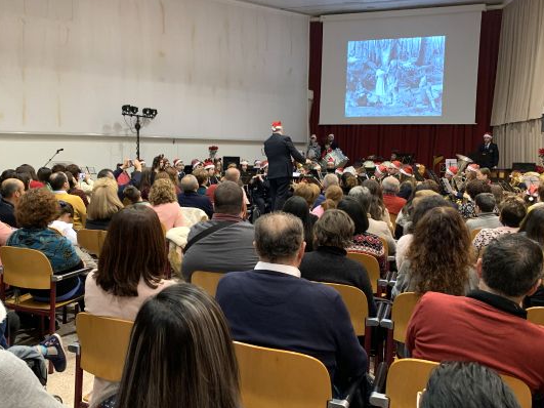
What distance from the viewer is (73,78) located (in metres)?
10.8

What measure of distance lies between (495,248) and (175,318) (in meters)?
1.48

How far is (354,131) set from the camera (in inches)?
601

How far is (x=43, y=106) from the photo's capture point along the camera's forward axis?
34.1ft

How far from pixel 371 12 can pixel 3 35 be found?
31.4ft

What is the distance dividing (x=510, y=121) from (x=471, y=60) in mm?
1917

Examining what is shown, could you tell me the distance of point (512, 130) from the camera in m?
13.1

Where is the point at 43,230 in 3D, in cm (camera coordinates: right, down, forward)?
(-161, 18, 346)

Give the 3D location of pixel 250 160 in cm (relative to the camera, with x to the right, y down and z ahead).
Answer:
(-63, -126, 1437)

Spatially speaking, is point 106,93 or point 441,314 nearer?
point 441,314

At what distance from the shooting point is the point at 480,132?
1414cm

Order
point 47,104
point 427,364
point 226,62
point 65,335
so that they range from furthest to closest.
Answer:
1. point 226,62
2. point 47,104
3. point 65,335
4. point 427,364

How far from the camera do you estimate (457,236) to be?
2.52 meters

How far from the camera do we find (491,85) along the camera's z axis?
1394 cm

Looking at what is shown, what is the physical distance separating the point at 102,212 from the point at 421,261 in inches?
111

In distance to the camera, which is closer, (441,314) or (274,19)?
(441,314)

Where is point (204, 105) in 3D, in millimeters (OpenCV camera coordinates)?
(-1797, -2624, 13128)

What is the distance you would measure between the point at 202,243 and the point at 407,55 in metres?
12.3

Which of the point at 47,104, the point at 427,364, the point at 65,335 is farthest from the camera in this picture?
the point at 47,104

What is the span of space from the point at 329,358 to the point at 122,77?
36.0 ft

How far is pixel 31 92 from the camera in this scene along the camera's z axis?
10187 mm

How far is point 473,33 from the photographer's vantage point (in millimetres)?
13366

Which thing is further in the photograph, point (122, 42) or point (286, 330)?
point (122, 42)
